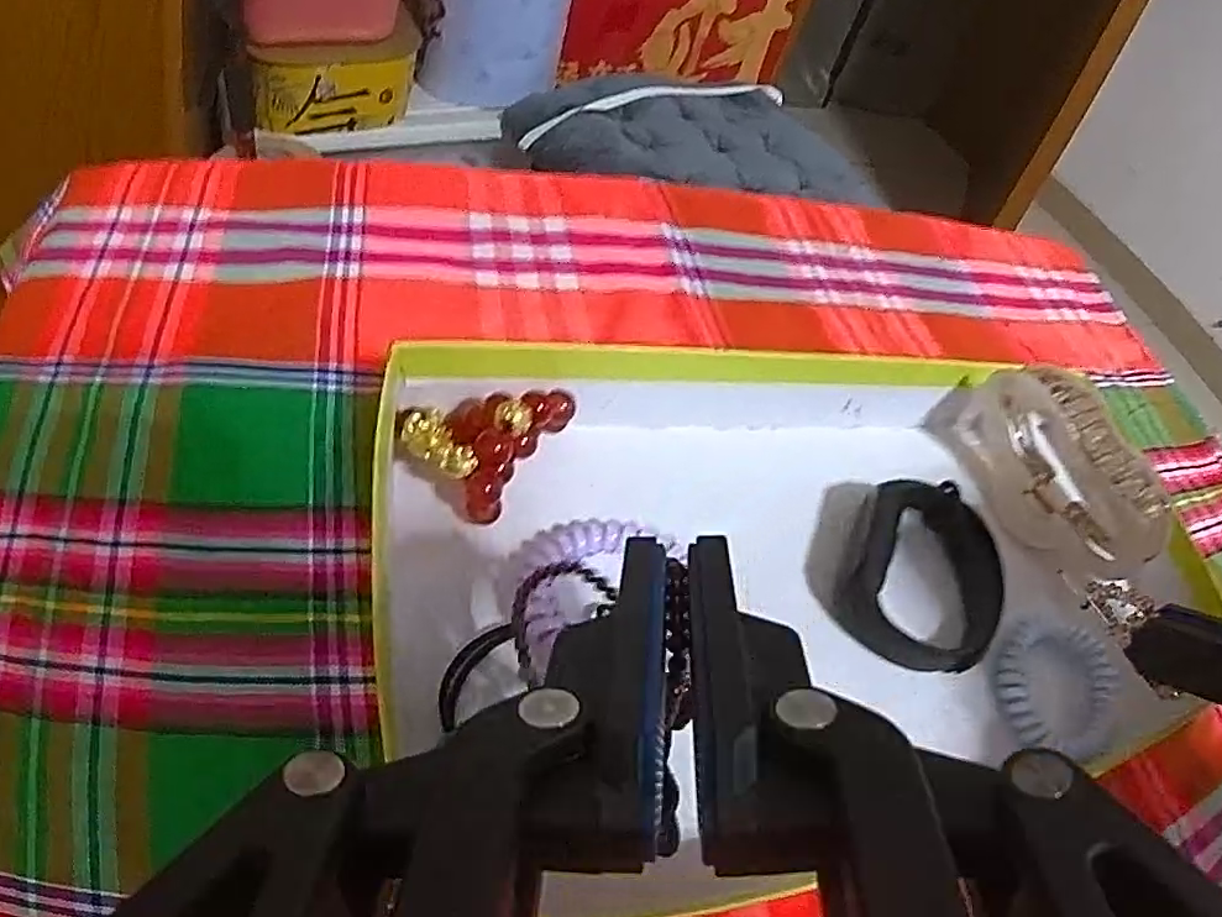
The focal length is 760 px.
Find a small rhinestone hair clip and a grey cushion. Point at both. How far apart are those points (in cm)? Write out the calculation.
Small rhinestone hair clip: at (1117, 600), depth ≈ 21.1 cm
Grey cushion: at (678, 126), depth ≈ 85.4 cm
Difference in the image plane ≈ 37.8 cm
Depth difference = 85.4 − 21.1 = 64.3 cm
Total distance = √(difference in the image plane² + depth difference²) = √(37.8² + 64.3²) = 74.6 cm
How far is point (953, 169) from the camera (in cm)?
187.9
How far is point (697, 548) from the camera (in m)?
0.113
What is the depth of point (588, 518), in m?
0.209
